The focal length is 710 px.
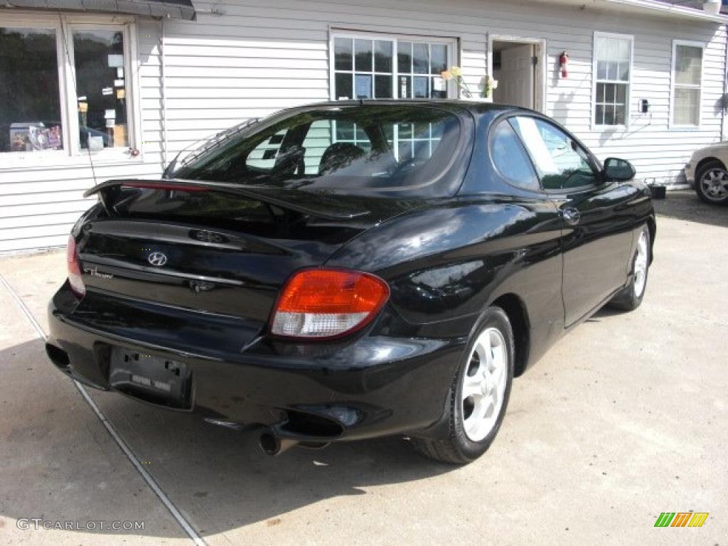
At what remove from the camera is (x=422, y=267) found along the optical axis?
2.63 meters

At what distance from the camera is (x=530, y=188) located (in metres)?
3.53

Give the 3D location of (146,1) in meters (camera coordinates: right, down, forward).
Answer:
(-2.28, -2.84, 7.41)

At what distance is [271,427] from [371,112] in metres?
1.75

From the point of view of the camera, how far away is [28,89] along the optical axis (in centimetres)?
742

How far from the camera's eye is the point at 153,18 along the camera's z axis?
26.0 feet

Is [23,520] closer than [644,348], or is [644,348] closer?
[23,520]

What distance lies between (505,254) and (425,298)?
25.4 inches

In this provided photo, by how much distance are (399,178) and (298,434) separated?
3.79 feet

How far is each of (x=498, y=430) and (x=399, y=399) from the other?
2.87ft

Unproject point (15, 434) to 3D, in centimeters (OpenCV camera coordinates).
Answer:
(-166, 77, 337)

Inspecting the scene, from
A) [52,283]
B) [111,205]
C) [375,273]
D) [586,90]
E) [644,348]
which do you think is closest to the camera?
[375,273]

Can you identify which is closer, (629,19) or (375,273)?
(375,273)

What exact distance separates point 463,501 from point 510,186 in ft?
4.79

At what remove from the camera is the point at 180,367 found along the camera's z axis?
255 centimetres

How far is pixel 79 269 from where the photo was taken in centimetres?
305

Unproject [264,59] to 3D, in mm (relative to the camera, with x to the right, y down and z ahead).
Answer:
(-1254, -2681, 8867)

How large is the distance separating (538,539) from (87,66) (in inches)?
278

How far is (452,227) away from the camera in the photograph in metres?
2.83

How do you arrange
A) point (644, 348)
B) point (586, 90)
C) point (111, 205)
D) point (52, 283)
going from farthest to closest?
point (586, 90) > point (52, 283) > point (644, 348) > point (111, 205)

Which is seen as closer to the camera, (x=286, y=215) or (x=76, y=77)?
(x=286, y=215)

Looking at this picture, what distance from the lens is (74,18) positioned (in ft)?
24.3

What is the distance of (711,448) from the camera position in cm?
327
